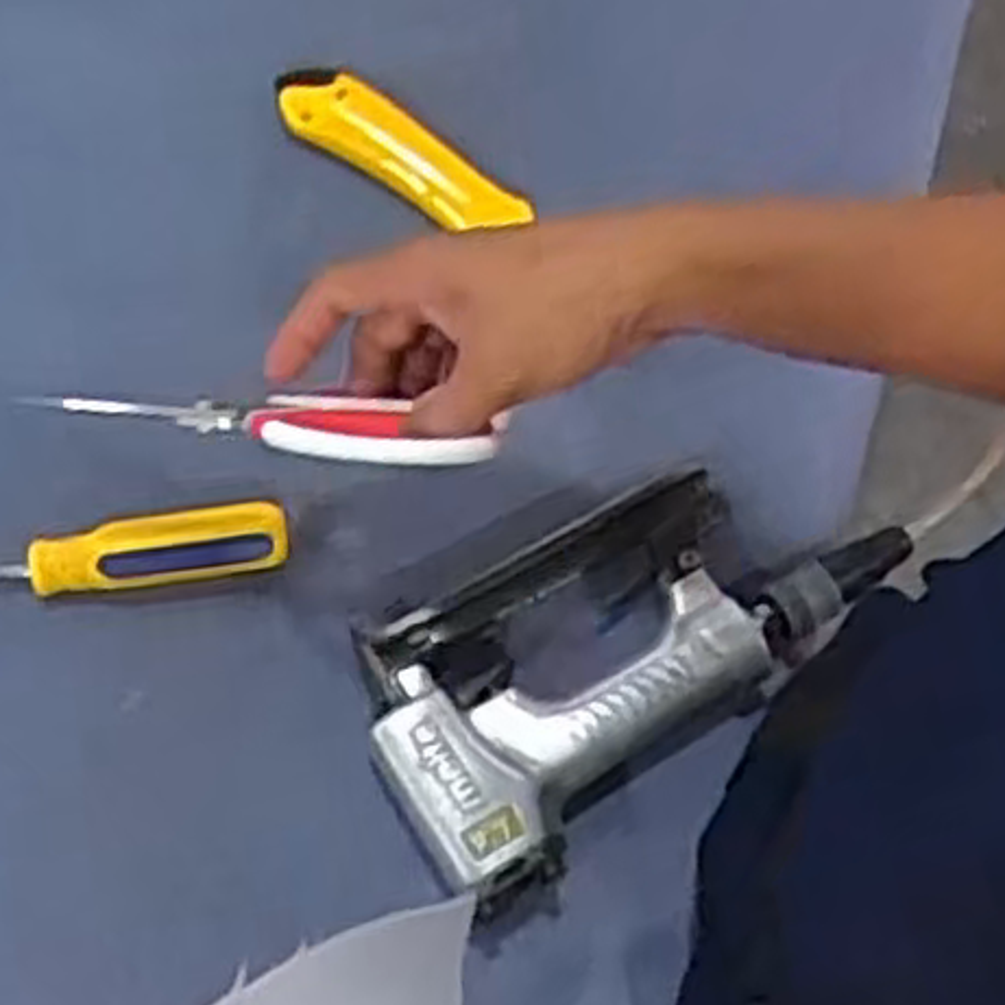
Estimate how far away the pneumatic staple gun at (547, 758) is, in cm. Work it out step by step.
Edges: (455, 894), (892, 527)
Actual size ≈ 24.7 cm
Size in pixels = √((892 - 455)² + (894 - 527)²) = 571 px
Focal length ≈ 1520 px
Depth = focal length · actual size / size in pixels = 1520 · 24.7 / 571 = 65.8 cm
